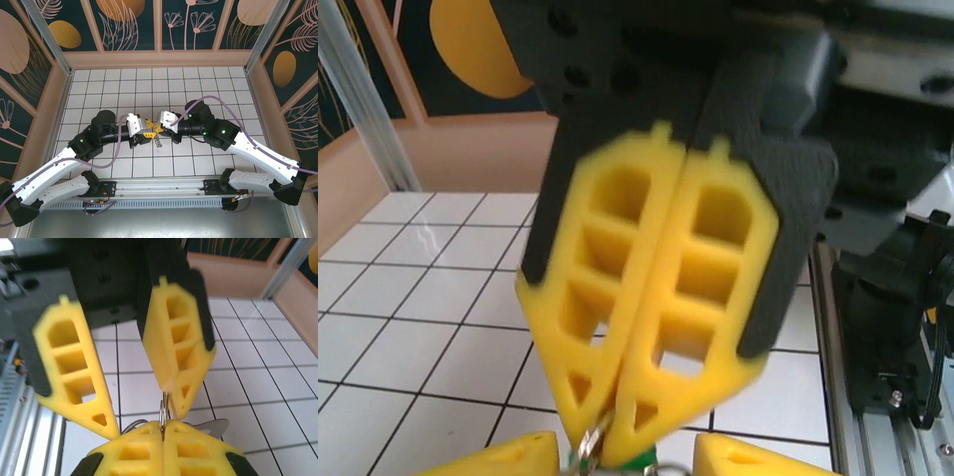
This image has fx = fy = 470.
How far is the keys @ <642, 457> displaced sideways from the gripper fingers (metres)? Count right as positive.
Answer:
0.004
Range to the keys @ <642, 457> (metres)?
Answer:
0.096
